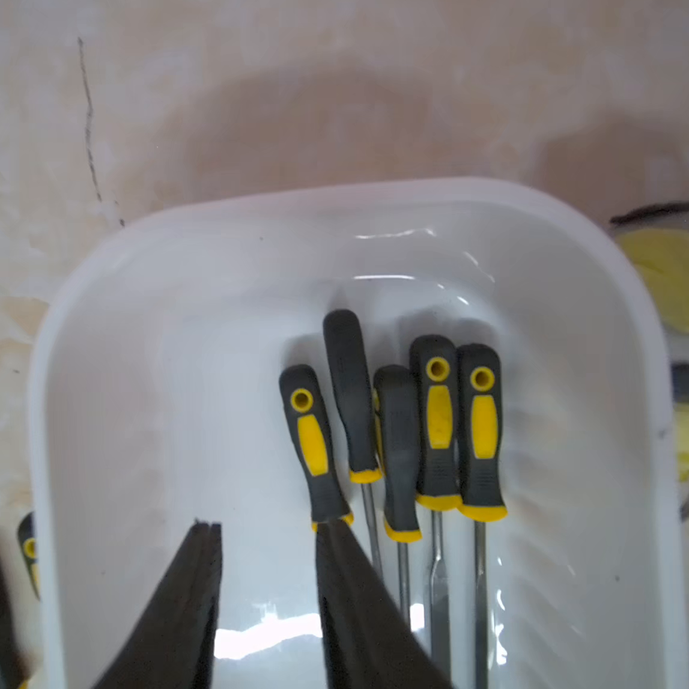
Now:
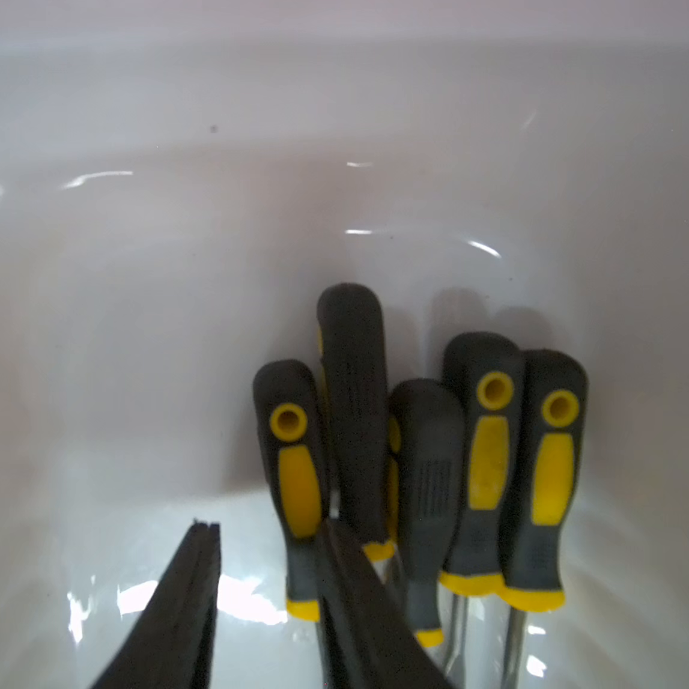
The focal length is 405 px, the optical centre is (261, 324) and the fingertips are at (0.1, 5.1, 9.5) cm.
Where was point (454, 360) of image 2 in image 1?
[413, 353]
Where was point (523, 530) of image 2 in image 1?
[471, 464]
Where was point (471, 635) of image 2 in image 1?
[449, 539]
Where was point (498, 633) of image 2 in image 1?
[472, 544]
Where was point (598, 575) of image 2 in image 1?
[532, 497]
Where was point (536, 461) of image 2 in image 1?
[471, 414]
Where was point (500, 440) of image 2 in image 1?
[445, 401]
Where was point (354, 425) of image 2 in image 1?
[346, 398]
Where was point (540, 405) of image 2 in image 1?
[469, 377]
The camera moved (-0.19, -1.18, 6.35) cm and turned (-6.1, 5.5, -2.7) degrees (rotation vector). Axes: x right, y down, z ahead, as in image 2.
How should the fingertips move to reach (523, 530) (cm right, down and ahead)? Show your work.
Same point in image 1: (471, 464)
Lens distortion: small
Corrected for the turn = (471, 464) rotated by (6.1, -5.5, 2.7) degrees = (413, 421)
Shift in x = 413 - 523 = -110 px
Pixels from centre = 413 - 261 = 152 px
Depth = (focal length * move right - pixels from centre * move ahead) / shift = (405 * (-0.19) - 152 * 6.35) / (-110) = (-76.95 - 965.2) / (-110) = -1042.15 / (-110) = 9.5 cm
Right of the camera ≈ 6.1 cm
Down from the camera ≈ 4.5 cm
From the fingertips = (right, down, depth) - fingertips = (6.1, 4.5, 9.5) - (0.1, 5.1, 9.5) = (6.0, -0.6, 0.0) cm
Between the fingers? no
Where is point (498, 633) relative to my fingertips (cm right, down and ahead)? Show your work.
Same point in image 1: (472, 544)
Lens distortion: small
Corrected for the turn = (472, 544) rotated by (6.1, -5.5, 2.7) degrees = (407, 491)
Shift in y = 491 - 633 = -142 px
Pixels from centre = 491 - 324 = 167 px
Depth = (focal length * move down - pixels from centre * move ahead) / shift = (405 * (-1.18) - 167 * 6.35) / (-142) = (-477.9 - 1060.45) / (-142) = -1538.35 / (-142) = 10.8 cm
Right of the camera ≈ 6.3 cm
Down from the camera ≈ 7.7 cm
From the fingertips = (right, down, depth) - fingertips = (6.3, 7.7, 10.8) - (0.1, 5.1, 9.5) = (6.2, 2.6, 1.3) cm
Between the fingers? no
